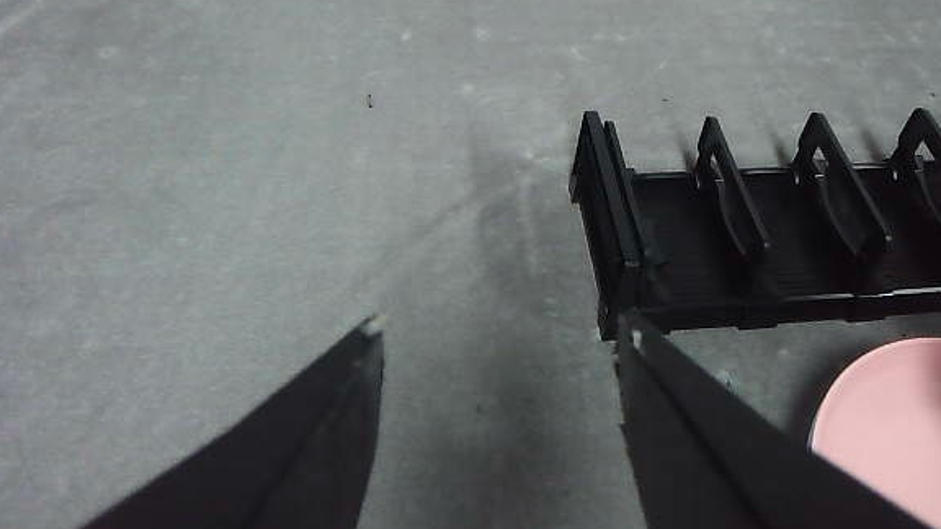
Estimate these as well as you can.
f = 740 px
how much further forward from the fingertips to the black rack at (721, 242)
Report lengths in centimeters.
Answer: Something like 33.5 cm.
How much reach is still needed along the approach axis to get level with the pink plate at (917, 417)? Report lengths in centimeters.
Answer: That'd be 23.1 cm.
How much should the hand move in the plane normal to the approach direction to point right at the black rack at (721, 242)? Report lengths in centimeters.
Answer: Move 14.3 cm right and 15.1 cm down.
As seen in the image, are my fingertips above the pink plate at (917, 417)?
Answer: Yes.
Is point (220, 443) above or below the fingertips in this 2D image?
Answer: In the 2D image, point (220, 443) is below the fingertips.
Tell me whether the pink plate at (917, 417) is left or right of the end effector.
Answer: Hmm, right.
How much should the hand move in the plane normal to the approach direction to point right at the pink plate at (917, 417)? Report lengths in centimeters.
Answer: It's 22.8 cm right and 20.6 cm down.
